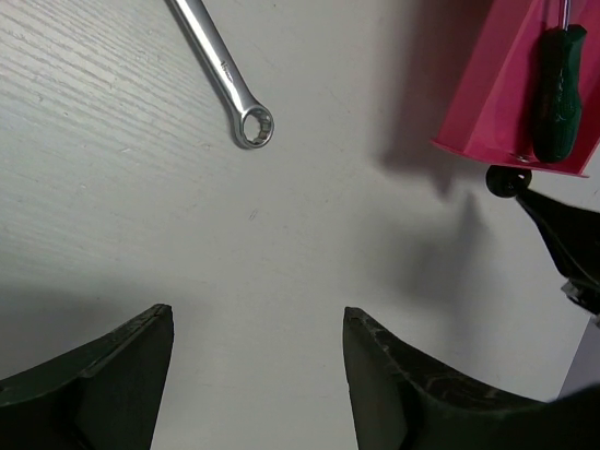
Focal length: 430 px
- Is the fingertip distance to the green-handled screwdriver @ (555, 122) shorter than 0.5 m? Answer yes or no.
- Yes.
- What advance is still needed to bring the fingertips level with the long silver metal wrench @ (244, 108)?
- Only counting the approach direction, the long silver metal wrench @ (244, 108) is forward of the fingertip plane by 128 mm.
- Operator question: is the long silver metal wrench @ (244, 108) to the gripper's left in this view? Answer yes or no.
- Yes.
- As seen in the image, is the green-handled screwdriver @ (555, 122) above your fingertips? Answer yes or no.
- Yes.
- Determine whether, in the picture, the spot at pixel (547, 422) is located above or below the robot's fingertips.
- In the picture, the spot at pixel (547, 422) is below the robot's fingertips.
